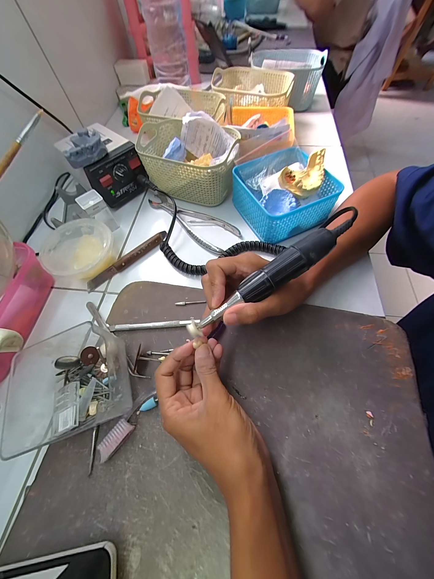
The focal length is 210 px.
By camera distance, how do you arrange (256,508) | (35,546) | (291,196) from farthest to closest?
(291,196) → (35,546) → (256,508)

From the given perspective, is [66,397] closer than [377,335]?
Yes

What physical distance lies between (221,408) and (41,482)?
0.21m

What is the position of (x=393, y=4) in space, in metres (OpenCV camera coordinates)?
(0.810, -1.305, 0.955)

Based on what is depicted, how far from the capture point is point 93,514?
20.0cm

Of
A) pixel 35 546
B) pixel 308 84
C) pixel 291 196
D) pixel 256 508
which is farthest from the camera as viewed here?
pixel 308 84

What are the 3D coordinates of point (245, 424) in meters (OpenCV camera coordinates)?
(0.025, 0.115, 0.177)

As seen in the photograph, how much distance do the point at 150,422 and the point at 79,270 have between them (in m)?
0.22

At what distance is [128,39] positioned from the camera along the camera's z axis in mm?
621

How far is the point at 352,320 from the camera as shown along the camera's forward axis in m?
0.27

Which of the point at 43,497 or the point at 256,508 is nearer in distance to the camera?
the point at 256,508

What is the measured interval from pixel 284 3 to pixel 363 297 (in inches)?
65.37

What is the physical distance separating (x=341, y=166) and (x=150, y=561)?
2.316 feet

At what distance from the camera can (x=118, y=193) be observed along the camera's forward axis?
38.5 centimetres

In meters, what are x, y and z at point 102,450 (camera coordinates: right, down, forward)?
(-0.119, 0.167, 0.215)

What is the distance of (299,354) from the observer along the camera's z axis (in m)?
0.26

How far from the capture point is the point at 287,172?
318 mm

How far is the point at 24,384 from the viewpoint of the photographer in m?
0.22

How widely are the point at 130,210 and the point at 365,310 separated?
42.5 centimetres

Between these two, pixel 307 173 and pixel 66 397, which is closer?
pixel 66 397

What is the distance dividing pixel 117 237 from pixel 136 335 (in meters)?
0.19

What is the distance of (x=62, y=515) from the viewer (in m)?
0.20

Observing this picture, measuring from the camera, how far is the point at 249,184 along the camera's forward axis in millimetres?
347
